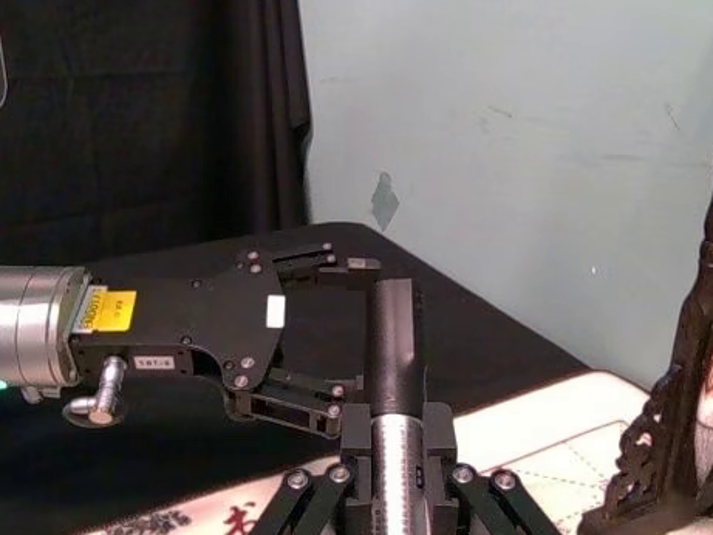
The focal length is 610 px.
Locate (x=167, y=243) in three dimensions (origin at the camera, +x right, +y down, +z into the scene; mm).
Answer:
(-273, -36, 887)

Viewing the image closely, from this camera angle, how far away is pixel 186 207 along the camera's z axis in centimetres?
88.3

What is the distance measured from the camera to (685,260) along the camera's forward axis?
1.340 ft

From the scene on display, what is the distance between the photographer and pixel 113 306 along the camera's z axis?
28.8cm

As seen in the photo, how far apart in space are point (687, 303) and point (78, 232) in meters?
0.744

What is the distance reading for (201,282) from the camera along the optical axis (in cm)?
30.3

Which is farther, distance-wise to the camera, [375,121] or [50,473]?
[375,121]

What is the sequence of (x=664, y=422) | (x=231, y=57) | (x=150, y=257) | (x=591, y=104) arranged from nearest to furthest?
(x=664, y=422) < (x=591, y=104) < (x=150, y=257) < (x=231, y=57)

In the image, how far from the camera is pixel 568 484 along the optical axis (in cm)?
36.3

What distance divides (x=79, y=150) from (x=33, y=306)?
0.573 meters

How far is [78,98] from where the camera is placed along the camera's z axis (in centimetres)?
75.4

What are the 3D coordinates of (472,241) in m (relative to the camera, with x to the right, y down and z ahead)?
(0.115, -0.026, 0.598)

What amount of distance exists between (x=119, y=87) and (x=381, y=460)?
0.751 metres

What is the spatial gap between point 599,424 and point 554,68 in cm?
26.8

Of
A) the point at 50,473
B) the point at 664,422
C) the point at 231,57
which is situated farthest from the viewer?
the point at 231,57

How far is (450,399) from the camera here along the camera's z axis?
43.4 cm

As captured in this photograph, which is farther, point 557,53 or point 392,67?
point 392,67

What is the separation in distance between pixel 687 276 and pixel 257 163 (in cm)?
58.4

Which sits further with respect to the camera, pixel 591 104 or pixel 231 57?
pixel 231 57

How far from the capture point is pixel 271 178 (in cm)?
85.8

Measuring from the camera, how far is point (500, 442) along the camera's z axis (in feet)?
1.302

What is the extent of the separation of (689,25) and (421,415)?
13.53 inches

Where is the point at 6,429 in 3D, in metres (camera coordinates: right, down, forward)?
(-0.230, 0.106, 0.409)
